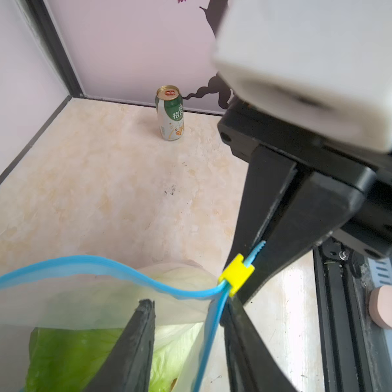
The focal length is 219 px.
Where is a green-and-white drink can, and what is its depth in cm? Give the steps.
Pixel: (170, 113)
Endpoints: (157, 114), (183, 111)
Apparent size = √((183 - 157)² + (114 - 111)²) = 26 px
Real size ≈ 6.2 cm
Depth = focal length · real size / apparent size = 219 · 6.2 / 26 = 52.2 cm
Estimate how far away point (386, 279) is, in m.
0.373
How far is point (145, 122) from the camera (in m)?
0.624
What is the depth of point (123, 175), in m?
0.523
